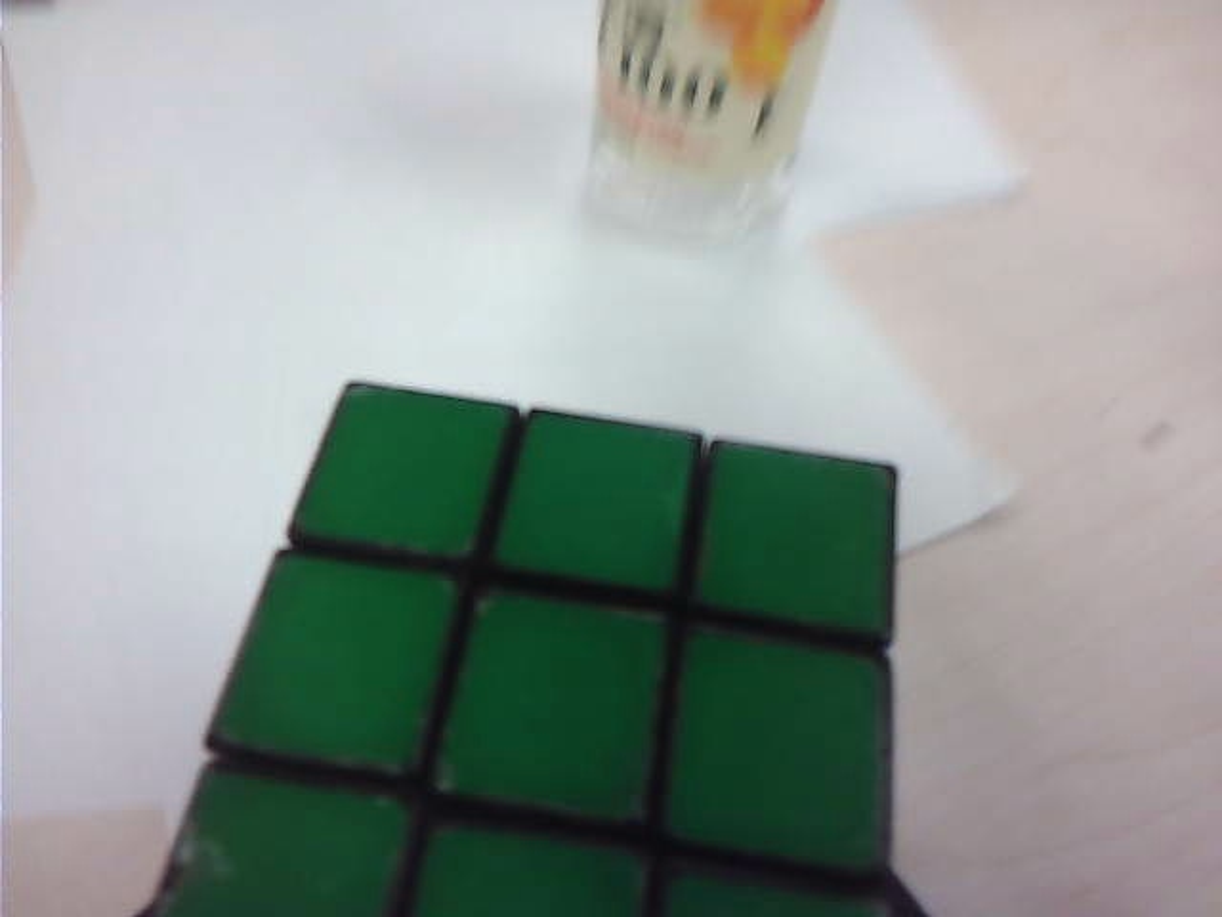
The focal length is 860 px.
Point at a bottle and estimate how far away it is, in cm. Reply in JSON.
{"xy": [707, 81], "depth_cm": 21.7}
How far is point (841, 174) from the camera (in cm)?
29.3
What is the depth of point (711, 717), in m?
0.071
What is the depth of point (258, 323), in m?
0.243
